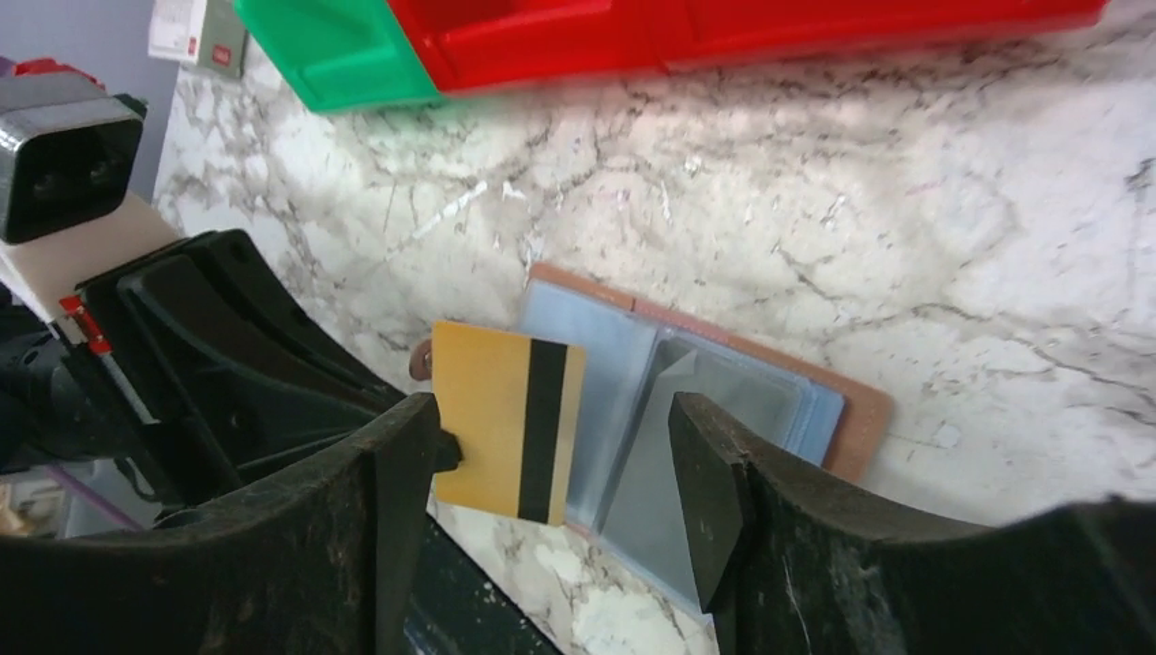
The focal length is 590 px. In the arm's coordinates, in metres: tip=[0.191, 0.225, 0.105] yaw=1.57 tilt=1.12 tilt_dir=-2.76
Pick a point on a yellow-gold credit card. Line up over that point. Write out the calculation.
Yellow-gold credit card: pixel (507, 375)
Where the gripper would land: (714, 399)
Offset right in the image ≈ -0.051 m
Offset up in the image ≈ 0.010 m
Image right, in the arm's axes = (cos(yaw), sin(yaw)) = (cos(1.57), sin(1.57)) = (0.001, 1.000)
Image up, in the arm's axes = (-sin(yaw), cos(yaw)) = (-1.000, 0.001)
Move = offset right · image right + offset up · image up = -0.051 · (0.001, 1.000) + 0.010 · (-1.000, 0.001) = (-0.010, -0.051) m
Target = tip + move = (0.191, 0.225) + (-0.010, -0.051) = (0.181, 0.174) m
Distance to move = √((-0.010)² + (-0.051)²) = 0.052 m
Lined up already (within 0.02 m)? 0.052 ≥ 0.02, so no
